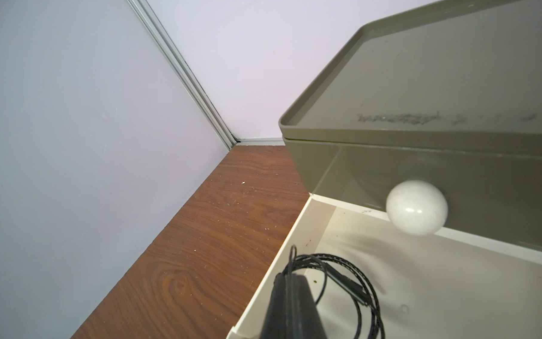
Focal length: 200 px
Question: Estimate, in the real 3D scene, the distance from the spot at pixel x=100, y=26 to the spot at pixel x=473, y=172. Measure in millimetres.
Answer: 663 millimeters

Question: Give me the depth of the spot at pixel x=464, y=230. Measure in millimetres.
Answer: 113 millimeters

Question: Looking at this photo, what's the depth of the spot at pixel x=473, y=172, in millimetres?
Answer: 89 millimeters

